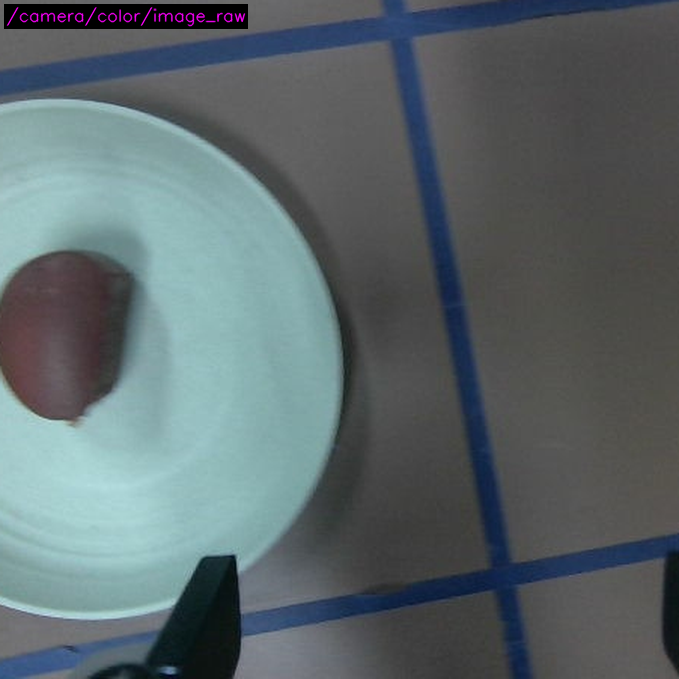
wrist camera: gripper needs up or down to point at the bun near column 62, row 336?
Up
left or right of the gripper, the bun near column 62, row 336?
Left
